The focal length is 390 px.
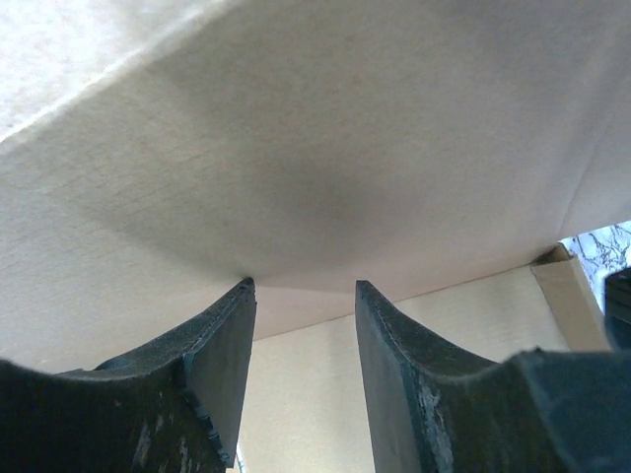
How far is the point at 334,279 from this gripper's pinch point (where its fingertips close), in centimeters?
3.8

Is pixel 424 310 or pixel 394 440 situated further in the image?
pixel 424 310

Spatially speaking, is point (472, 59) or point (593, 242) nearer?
point (472, 59)

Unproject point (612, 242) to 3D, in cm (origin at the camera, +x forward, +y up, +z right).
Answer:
(22.0, -0.2, 16.9)

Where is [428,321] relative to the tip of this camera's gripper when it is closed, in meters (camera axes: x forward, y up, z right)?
(0.107, -0.035, 0.079)

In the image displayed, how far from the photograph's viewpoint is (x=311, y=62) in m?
0.064

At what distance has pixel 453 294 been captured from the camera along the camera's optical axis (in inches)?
10.06

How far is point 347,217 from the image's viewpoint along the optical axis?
122 mm

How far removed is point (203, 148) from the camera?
7.8 cm

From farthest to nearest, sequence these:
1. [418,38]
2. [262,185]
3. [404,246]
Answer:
[404,246] → [262,185] → [418,38]

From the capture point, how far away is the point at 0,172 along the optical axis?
74 millimetres

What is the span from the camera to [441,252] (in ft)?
0.590

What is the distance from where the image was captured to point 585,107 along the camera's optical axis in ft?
0.304

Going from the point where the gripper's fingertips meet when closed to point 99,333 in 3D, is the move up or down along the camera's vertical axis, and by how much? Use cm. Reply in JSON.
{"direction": "down", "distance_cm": 2.5}

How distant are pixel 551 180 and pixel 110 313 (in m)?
0.175

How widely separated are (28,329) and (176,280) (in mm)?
73

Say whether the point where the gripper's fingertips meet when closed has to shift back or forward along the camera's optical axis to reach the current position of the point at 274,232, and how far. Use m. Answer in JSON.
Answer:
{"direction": "back", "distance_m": 0.029}

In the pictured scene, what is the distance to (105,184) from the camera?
0.083 m

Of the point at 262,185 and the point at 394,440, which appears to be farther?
the point at 262,185

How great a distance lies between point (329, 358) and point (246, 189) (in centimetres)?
21.3

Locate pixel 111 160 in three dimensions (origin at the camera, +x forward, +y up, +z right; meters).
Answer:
(0.076, 0.016, -0.041)

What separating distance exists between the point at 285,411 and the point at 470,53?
284mm

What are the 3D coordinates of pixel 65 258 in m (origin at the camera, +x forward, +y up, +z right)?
(0.108, -0.005, -0.072)

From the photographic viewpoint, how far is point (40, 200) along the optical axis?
0.083 meters

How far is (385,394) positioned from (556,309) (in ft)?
0.655

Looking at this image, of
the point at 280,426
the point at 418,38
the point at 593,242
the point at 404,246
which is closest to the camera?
the point at 418,38

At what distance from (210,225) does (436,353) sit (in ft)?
0.221
